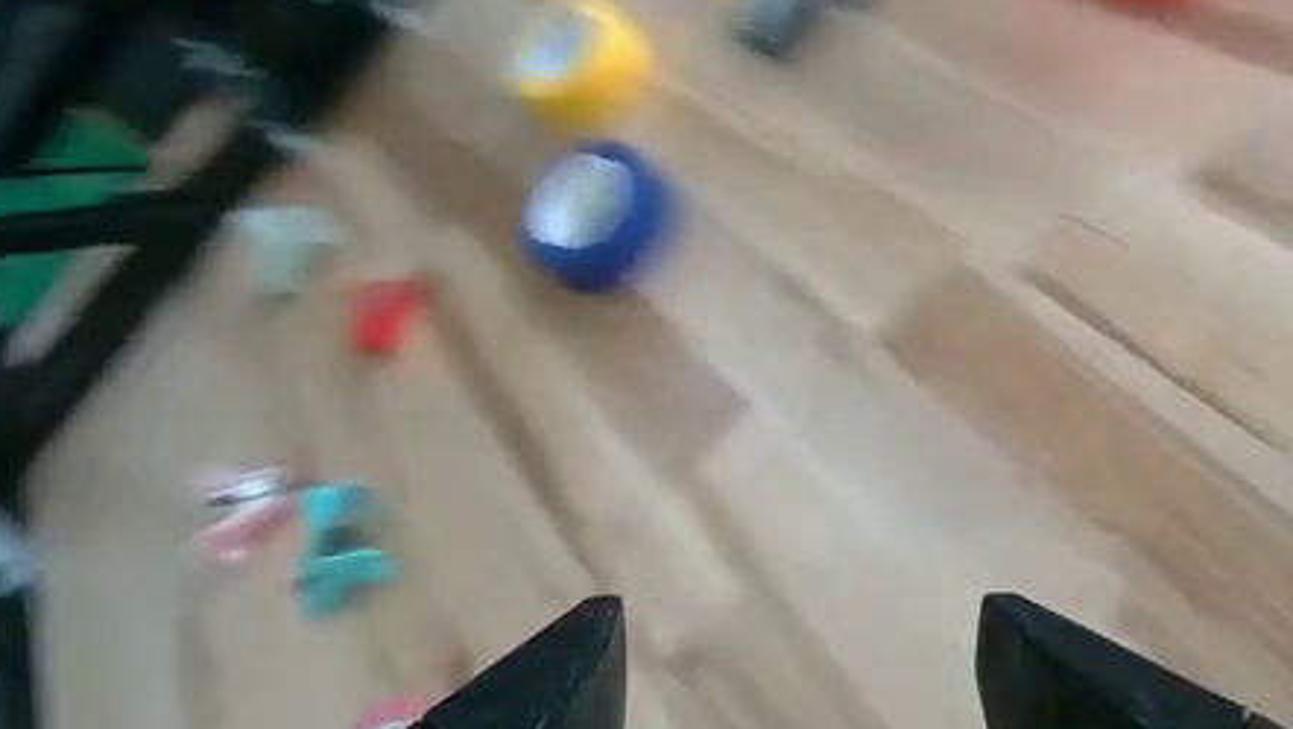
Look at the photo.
Do you know how wide the yellow roll at (x=580, y=57) is in inches? A rough figure will do. Reply in plain English.
Something like 2 inches.
Along the viewing direction, how far away is the yellow roll at (x=580, y=57) in inches? A rough figure will do. Reply in plain English.
Roughly 17 inches from the viewpoint.
Tell me how far into the scene the blue tape roll at (x=601, y=203) sits, measured from the camera. In inches, please. A rough figure will do. Reply in plain English.
15 inches or so.
